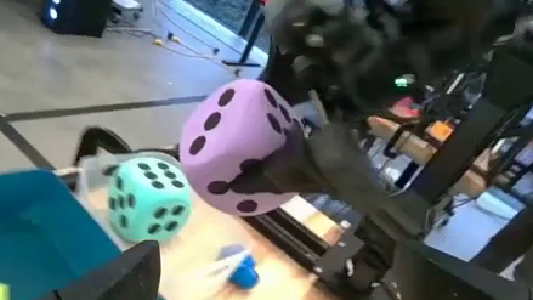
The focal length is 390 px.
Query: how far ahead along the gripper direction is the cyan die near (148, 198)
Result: 12.9 inches.
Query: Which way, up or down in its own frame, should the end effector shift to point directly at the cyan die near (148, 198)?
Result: Down.
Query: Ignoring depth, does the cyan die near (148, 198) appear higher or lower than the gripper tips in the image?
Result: Higher.
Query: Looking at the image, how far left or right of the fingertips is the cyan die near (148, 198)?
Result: 4.9 inches left.
